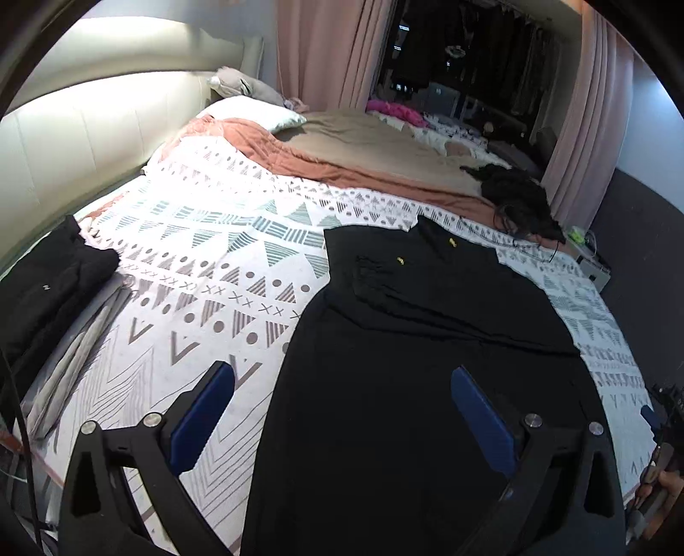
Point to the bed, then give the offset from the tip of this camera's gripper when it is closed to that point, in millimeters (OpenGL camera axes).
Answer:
(179,239), offset (-313, 131, -309)

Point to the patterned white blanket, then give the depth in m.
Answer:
[222,265], 0.402 m

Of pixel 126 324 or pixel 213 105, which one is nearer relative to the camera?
pixel 126 324

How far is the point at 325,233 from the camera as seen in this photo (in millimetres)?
540

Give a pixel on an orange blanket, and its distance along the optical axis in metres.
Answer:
(272, 153), 0.811 metres

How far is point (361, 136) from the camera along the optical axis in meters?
1.129

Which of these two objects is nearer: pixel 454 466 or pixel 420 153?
pixel 454 466

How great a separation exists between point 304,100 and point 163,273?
1.436 metres

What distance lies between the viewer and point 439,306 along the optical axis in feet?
1.348

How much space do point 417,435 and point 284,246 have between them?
1.298ft

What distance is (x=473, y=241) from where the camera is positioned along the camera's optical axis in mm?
694

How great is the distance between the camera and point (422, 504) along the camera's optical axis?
17.4cm

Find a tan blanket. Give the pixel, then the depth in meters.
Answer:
(364, 146), 1.079 meters

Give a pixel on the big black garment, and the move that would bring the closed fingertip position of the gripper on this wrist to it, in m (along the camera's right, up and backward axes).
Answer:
(411, 351), offset (0.097, -0.051, -0.210)

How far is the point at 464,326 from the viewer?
0.385 meters

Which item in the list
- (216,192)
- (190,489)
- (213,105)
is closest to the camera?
(190,489)

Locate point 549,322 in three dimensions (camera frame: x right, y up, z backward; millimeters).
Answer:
(451, -73, -431)

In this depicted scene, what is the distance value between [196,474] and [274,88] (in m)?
1.784

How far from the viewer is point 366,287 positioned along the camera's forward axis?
411 millimetres

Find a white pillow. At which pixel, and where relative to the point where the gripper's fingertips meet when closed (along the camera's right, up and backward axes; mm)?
[256,112], offset (-319, 707, -673)

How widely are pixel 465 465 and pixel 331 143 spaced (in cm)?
113.5

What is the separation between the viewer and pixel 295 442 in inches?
8.56

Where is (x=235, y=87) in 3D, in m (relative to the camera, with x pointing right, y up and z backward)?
(-0.470, 0.907, -0.852)
